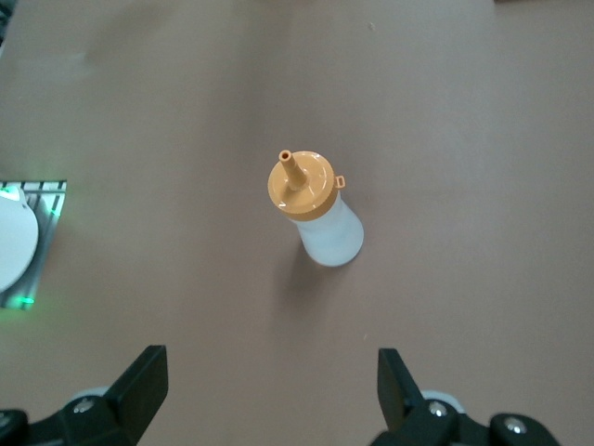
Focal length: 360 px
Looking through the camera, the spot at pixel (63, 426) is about 3.8 inches away.
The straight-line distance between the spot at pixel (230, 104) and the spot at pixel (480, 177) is 13.7 inches.
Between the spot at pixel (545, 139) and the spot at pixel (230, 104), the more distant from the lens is the spot at pixel (230, 104).
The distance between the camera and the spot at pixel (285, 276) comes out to 16.6 inches.
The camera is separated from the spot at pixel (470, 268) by 14.7 inches.
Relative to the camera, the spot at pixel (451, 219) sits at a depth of 15.5 inches.
